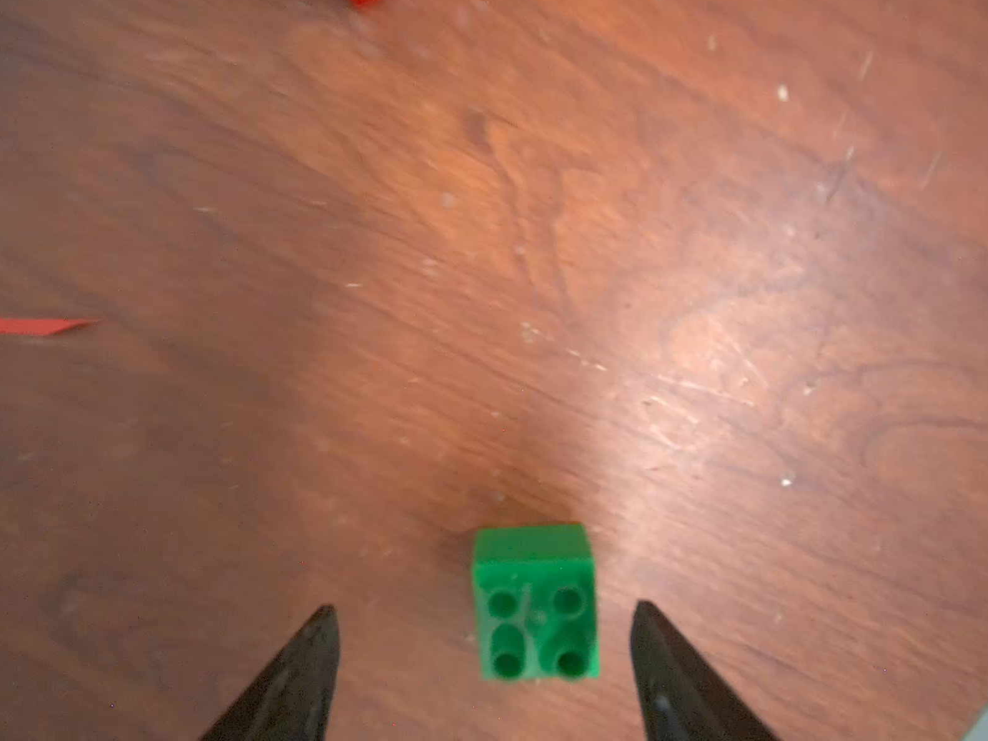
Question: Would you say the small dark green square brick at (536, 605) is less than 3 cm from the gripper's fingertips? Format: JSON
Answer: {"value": true}

